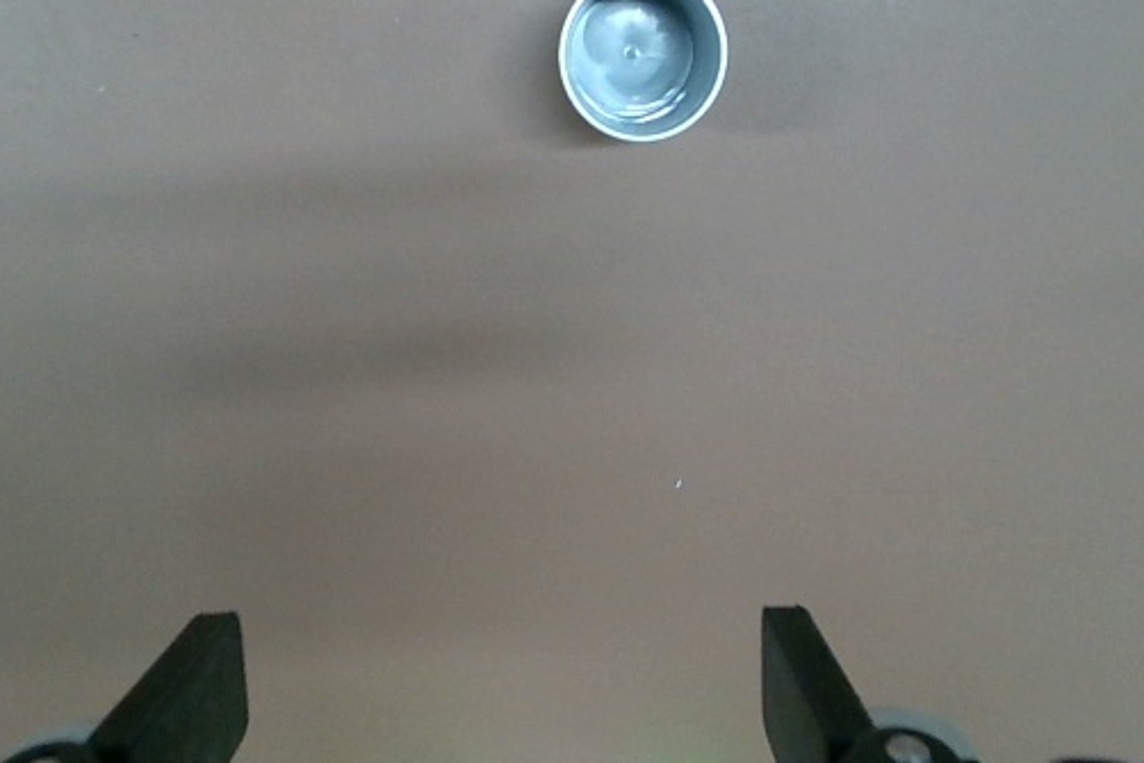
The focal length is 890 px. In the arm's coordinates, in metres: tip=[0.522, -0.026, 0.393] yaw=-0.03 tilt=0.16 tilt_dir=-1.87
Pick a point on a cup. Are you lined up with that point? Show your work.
Cup: at (641, 42)
Spot straight below the gripper: (566, 227)
Offset right in the image ~ 0.045 m
Offset up in the image ~ 0.110 m
Image right, in the arm's axes = (cos(yaw), sin(yaw)) = (cos(-0.03), sin(-0.03)) = (1.000, -0.030)
Image up, in the arm's axes = (-sin(yaw), cos(yaw)) = (0.030, 1.000)
Move = offset right * image right + offset up * image up = 0.045 * (1.000, -0.030) + 0.110 * (0.030, 1.000) = (0.048, 0.109) m
Target = tip + move = (0.522, -0.026) + (0.048, 0.109) = (0.570, 0.083) m
Distance to move = sqrt(0.048**2 + 0.109**2) = 0.119 m
Lined up (within 0.02 m)? 0.119 >= 0.02, so no
